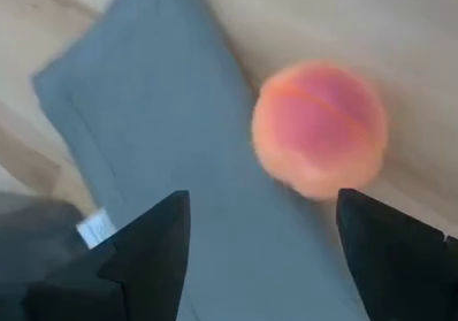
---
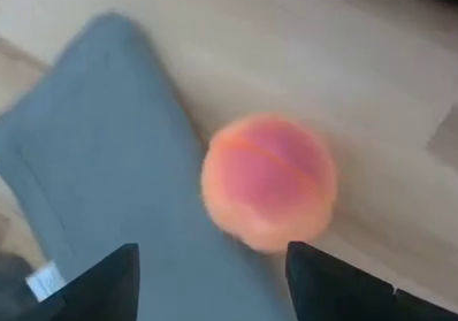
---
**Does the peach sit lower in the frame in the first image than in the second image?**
no

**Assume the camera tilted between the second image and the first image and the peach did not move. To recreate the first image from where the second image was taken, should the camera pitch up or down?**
down

